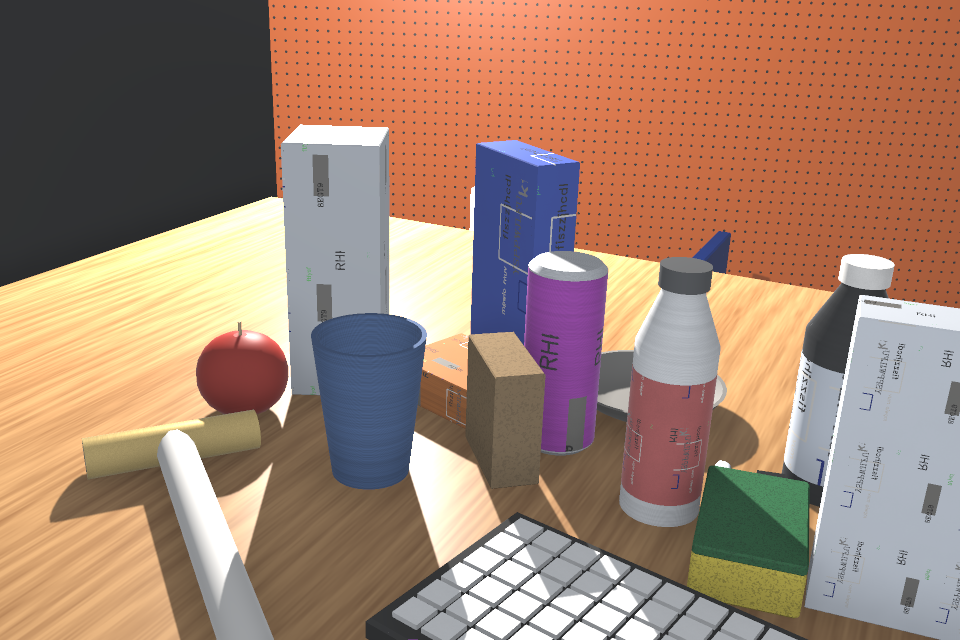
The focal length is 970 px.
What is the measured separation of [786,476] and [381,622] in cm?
29.9

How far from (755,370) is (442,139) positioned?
2.141m

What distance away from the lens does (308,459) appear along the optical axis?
65.5cm

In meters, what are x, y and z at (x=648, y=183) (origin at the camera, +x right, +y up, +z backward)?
(0.496, 0.402, -2.856)

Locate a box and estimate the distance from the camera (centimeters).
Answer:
[516, 227], 73.9 centimeters

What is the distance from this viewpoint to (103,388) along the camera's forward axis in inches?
29.36

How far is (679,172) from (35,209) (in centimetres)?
215.9

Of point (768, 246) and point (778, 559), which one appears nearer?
point (778, 559)

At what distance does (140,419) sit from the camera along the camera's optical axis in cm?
70.1

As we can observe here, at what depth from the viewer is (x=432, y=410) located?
0.724 m

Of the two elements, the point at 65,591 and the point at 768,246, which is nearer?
the point at 65,591

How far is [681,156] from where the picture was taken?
9.253 feet

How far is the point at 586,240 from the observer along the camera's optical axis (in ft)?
9.619

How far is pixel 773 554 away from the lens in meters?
0.512

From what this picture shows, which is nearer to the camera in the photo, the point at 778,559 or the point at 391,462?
the point at 778,559

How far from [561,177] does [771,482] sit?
10.54 inches

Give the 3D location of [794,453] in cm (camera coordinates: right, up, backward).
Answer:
(20.3, -8.6, -62.6)

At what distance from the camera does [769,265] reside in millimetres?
2920

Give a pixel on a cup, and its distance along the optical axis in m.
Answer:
(369, 394), 0.589 m
